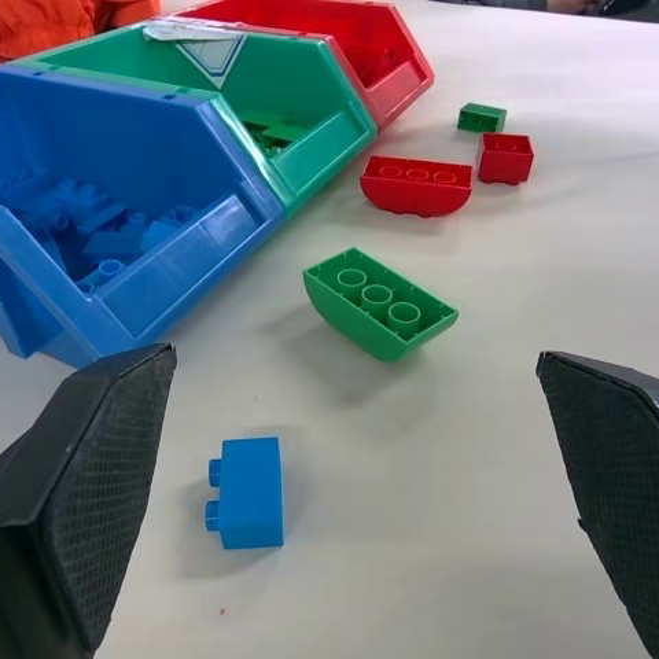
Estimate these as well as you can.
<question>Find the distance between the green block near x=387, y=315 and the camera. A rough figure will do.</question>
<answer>That's 22 centimeters.</answer>
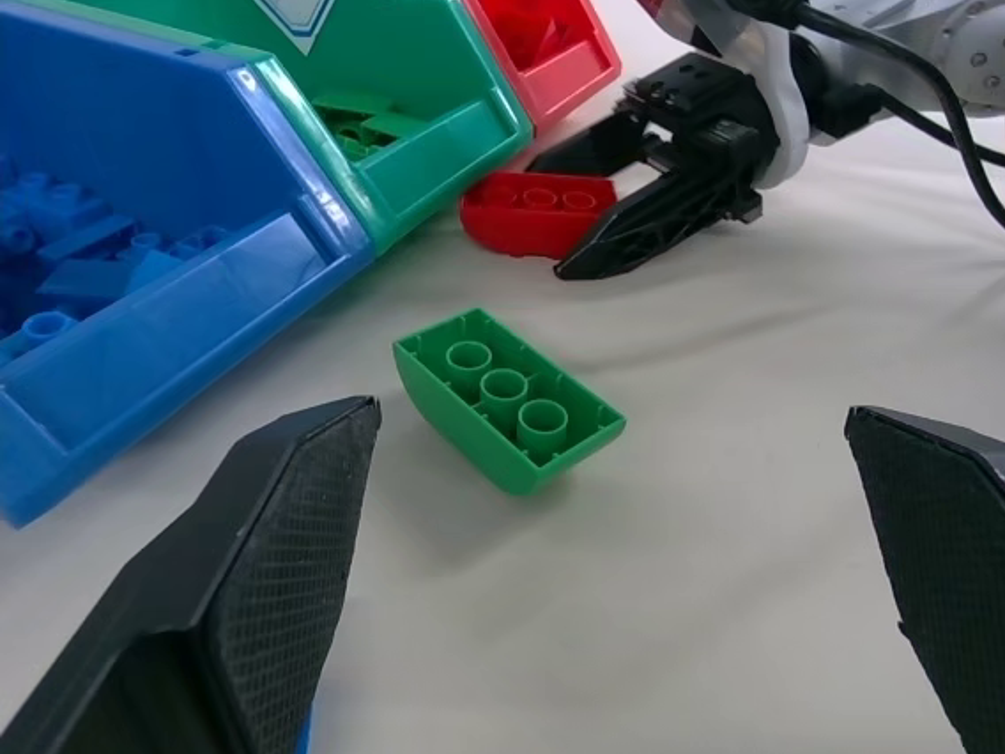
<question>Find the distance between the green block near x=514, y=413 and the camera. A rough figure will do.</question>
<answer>That's 18 centimeters.</answer>
